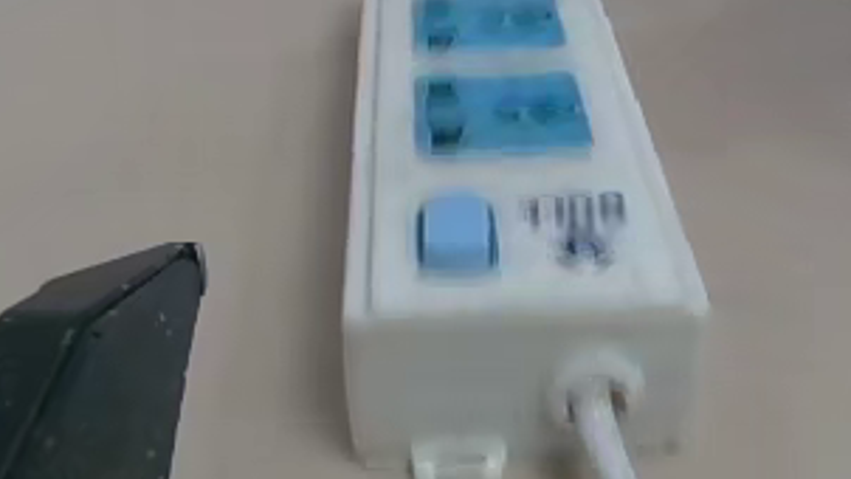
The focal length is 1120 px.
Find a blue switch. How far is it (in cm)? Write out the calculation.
Position in the image: (460, 246)
Edge pixels: (418, 232), (494, 232)
Apparent size = 494 - 418 = 76 px
Physical size ≈ 1.2 cm
Distance = focal length × physical size / apparent size = 1120 × 1.2 / 76 = 17.7 cm
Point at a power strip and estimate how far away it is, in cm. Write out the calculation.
Position in the image: (522, 269)
Edge pixels: (350, 201), (672, 201)
Apparent size = 672 - 350 = 322 px
Physical size ≈ 5.3 cm
Distance = focal length × physical size / apparent size = 1120 × 5.3 / 322 = 18.4 cm
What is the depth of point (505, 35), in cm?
23.5
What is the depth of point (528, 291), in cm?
16.7
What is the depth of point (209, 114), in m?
0.29
